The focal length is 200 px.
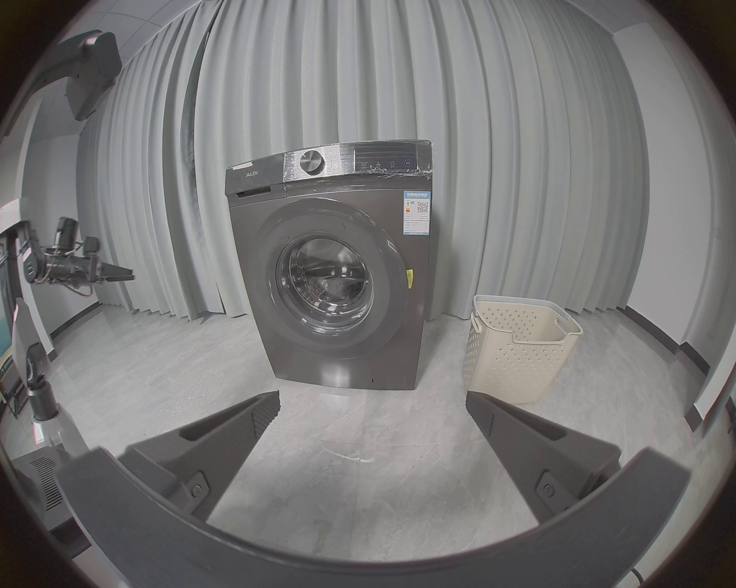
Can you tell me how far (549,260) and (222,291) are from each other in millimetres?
2194

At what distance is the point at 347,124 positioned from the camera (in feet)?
2.73

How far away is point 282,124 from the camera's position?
79.2 cm

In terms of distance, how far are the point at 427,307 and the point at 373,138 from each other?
98.4 cm

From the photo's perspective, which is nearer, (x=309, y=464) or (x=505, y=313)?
(x=309, y=464)

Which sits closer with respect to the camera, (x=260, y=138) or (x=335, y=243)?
(x=335, y=243)

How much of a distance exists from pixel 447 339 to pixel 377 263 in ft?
2.52

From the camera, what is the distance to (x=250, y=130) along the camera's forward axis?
80.4 centimetres

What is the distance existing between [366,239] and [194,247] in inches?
52.70

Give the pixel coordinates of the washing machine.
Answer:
(338,269)

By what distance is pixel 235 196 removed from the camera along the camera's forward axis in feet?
1.61

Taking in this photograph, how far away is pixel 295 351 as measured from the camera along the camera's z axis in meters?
0.70

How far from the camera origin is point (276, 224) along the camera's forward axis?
50.1 cm

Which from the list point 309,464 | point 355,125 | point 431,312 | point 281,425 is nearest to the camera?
point 309,464

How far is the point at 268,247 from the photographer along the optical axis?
1.732 feet

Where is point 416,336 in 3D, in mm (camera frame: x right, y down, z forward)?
(152, 136, 620)

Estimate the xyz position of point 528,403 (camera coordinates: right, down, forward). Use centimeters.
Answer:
(62.9, 43.7, 59.7)

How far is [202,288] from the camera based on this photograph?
121.8 cm
